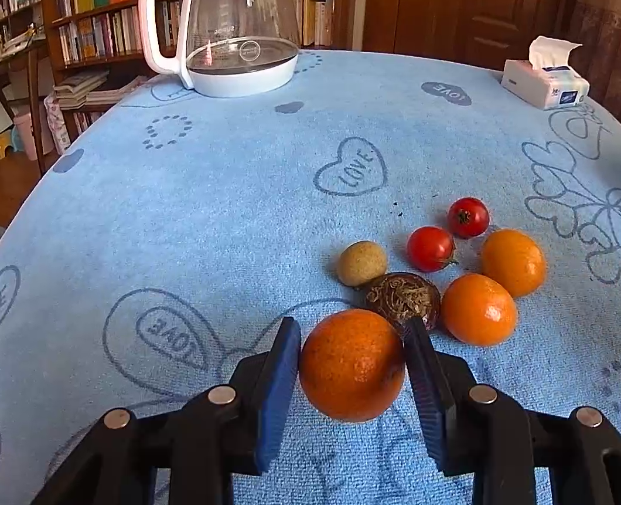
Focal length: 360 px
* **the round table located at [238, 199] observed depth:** 0.26 metres.
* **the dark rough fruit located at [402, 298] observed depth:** 0.17 metres.
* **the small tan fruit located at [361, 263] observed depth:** 0.19 metres.
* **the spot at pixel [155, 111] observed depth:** 0.36 metres.
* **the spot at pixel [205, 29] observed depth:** 0.35 metres.
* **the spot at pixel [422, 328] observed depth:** 0.11 metres.
